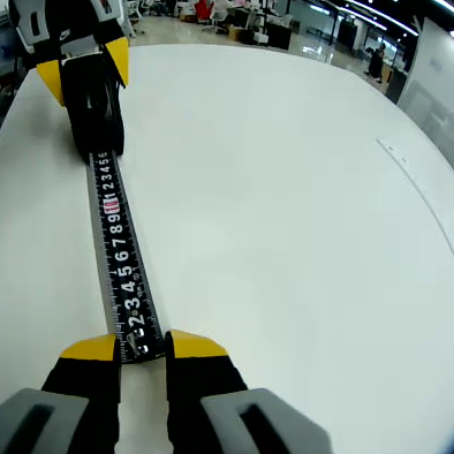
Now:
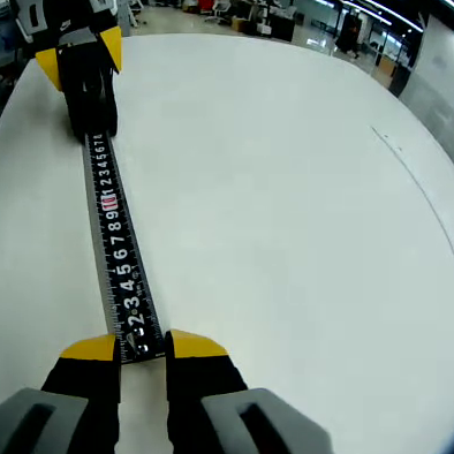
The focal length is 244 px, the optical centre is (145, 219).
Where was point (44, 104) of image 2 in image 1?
[46, 118]
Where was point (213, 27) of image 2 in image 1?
[211, 36]
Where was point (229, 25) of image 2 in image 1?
[227, 35]
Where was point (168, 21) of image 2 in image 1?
[166, 30]
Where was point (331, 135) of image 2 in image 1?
[334, 146]
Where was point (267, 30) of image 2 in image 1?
[264, 39]
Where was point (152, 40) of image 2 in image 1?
[153, 51]
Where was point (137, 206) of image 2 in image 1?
[144, 224]
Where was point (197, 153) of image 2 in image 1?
[203, 168]
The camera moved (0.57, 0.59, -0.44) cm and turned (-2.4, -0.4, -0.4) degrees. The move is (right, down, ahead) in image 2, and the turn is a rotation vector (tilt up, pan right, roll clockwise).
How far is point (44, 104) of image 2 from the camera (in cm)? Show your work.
Match in image 1: (46, 118)
Lens distortion: too large to triangulate
Depth ≈ 28.1 cm
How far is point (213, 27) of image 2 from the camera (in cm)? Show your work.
Match in image 1: (211, 36)
Lens distortion: too large to triangulate
Depth ≈ 307.5 cm
